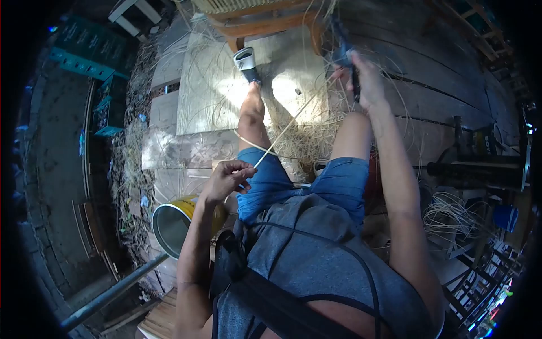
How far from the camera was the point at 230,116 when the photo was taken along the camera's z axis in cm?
92.6

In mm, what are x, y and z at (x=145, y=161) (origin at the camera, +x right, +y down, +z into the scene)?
(-987, -68, 1017)

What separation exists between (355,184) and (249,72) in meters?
0.726

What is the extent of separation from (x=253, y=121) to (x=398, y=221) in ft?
1.624

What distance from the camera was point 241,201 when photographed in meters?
0.543

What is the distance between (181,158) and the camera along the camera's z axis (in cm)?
98.3

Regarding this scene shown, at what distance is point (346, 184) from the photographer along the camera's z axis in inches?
18.87

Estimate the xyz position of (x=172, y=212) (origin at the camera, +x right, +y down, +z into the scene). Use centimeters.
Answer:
(-55.1, 22.0, 77.2)

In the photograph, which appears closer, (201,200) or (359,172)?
(201,200)

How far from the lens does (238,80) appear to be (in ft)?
2.956

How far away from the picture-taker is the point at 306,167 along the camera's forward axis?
896 mm

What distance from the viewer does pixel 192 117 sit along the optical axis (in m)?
0.947

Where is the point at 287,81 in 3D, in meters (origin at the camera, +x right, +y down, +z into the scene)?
(0.053, -0.489, 0.873)

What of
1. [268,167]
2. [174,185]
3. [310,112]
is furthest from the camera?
[174,185]

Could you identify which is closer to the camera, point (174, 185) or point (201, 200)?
point (201, 200)

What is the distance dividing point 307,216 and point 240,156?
0.291 meters

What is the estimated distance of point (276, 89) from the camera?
0.885 meters

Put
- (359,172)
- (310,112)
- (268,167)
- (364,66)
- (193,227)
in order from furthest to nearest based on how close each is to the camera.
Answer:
1. (310,112)
2. (268,167)
3. (359,172)
4. (193,227)
5. (364,66)

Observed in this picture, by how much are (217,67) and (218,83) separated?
126mm

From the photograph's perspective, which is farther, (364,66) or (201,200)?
(201,200)

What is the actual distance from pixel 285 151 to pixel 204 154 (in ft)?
1.564

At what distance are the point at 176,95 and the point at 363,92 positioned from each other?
1.132 metres

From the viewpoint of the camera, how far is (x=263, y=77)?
0.877 meters
